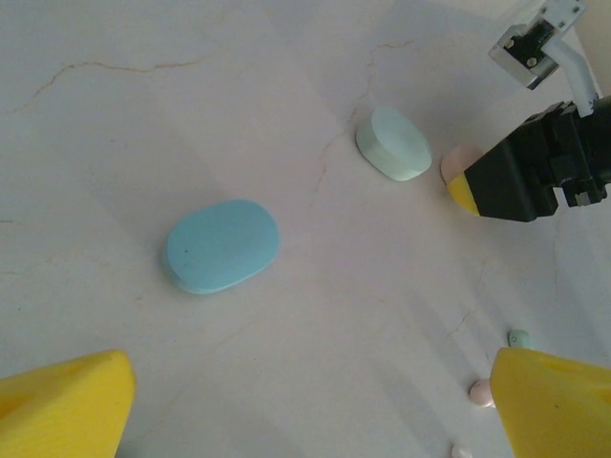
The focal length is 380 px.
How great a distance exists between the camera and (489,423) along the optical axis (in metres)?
0.27

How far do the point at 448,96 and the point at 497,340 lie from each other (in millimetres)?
227

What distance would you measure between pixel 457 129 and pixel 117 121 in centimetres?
29.2

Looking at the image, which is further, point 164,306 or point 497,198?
point 497,198

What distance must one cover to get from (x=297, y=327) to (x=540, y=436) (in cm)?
15.2

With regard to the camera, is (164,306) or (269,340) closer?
(164,306)

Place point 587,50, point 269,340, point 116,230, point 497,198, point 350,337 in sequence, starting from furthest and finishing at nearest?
point 587,50
point 497,198
point 350,337
point 269,340
point 116,230

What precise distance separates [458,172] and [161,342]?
26.3cm

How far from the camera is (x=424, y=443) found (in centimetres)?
23.5

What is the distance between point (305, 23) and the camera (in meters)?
0.29

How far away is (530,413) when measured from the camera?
0.08 meters

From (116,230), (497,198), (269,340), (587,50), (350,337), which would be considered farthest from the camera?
(587,50)

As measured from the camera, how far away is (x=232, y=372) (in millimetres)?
192

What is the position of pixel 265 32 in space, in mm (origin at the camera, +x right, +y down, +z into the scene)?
(-29, -141, 271)

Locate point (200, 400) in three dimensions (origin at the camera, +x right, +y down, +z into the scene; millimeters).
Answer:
(-52, 84, 181)

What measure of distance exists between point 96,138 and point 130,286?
0.259ft

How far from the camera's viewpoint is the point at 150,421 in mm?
169

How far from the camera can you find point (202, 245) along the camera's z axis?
0.18 m

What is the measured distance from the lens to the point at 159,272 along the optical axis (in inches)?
7.44

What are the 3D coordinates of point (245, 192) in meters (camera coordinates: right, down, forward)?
(-0.036, -0.021, 0.226)

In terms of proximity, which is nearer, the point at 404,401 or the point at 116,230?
the point at 116,230

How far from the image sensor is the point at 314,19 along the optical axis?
301 mm
